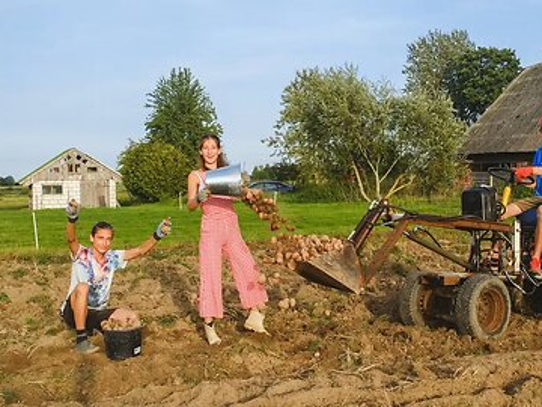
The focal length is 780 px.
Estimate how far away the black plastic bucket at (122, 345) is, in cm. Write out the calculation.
Edge pixels: (104, 343), (142, 343)
Physical size ≈ 30.3 cm
Apparent size = 142 - 104 = 38 px
Distance from the camera = focal length * physical size / apparent size = 780 * 30.3 / 38 = 621.9 cm
